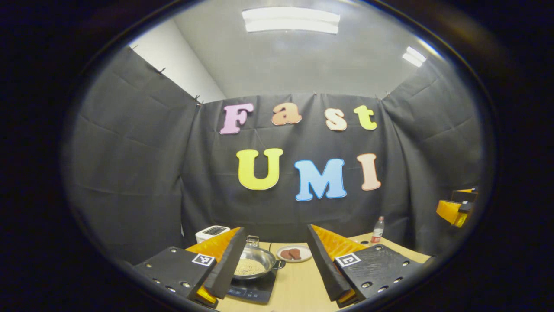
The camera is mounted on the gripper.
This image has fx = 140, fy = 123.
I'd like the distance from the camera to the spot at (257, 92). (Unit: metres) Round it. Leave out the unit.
2.64
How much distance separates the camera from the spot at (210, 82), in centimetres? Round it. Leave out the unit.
207
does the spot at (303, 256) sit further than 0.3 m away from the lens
Yes.
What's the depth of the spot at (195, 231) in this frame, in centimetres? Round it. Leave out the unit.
88
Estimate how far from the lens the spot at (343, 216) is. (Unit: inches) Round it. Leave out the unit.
34
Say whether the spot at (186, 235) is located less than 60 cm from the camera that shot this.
No.
